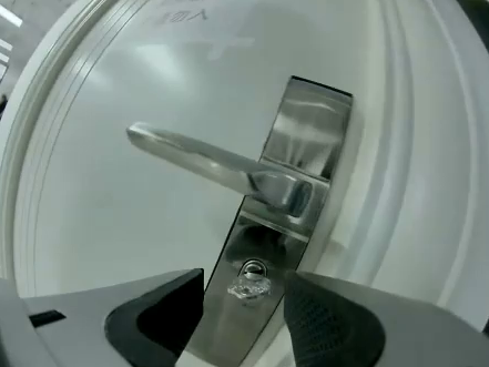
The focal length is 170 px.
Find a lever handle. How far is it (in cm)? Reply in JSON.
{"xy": [283, 191], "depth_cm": 9.0}
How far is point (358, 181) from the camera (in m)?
0.13
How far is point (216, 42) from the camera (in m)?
0.19
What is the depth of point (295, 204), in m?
0.10
